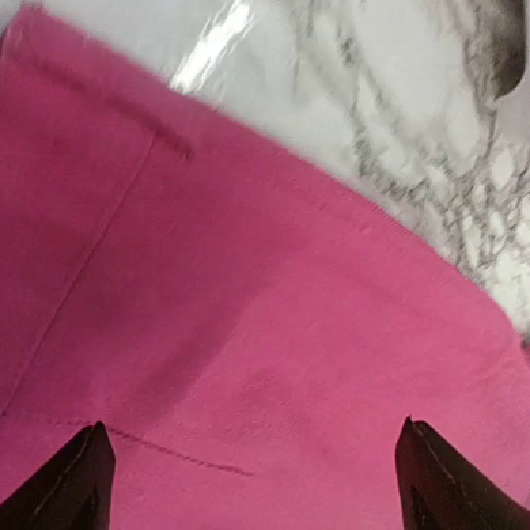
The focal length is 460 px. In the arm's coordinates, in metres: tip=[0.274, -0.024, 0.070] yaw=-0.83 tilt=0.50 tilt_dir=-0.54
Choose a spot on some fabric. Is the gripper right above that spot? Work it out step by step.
Fabric: pixel (110, 254)
Where the gripper would land: (174, 337)
Error right in the image: about -0.016 m
Error up in the image: about 0.032 m
Image right, in the arm's axes = (cos(yaw), sin(yaw)) = (cos(-0.83), sin(-0.83)) = (0.675, -0.738)
Image up, in the arm's axes = (-sin(yaw), cos(yaw)) = (0.738, 0.675)
Move = error right * image right + error up * image up = -0.016 * (0.675, -0.738) + 0.032 * (0.738, 0.675) = (0.013, 0.033) m
Goal = tip + move = (0.274, -0.024) + (0.013, 0.033) = (0.287, 0.009) m
Distance to move = sqrt(0.013^2 + 0.033^2) = 0.035 m
Lined up (within 0.02 m)? 0.035 >= 0.02, so no
